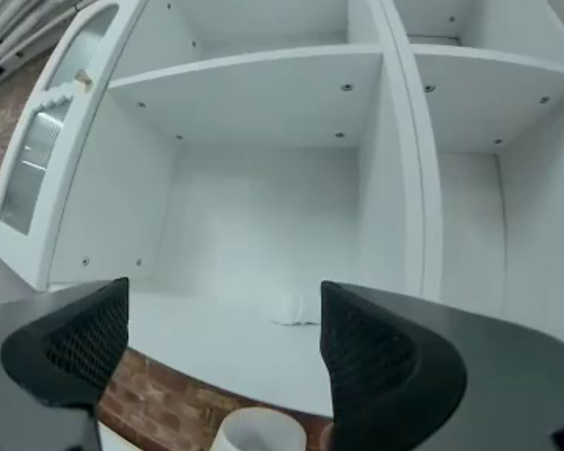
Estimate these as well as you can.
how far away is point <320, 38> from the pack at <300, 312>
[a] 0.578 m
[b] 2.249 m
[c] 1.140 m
a

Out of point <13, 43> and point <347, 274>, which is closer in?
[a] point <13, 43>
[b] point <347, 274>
b

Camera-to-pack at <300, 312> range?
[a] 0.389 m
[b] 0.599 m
a

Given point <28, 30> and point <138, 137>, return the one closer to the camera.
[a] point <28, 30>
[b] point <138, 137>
b

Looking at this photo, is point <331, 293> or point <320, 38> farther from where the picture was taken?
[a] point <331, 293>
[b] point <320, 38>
b

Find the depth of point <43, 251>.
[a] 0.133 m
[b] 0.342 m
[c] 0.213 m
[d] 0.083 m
c

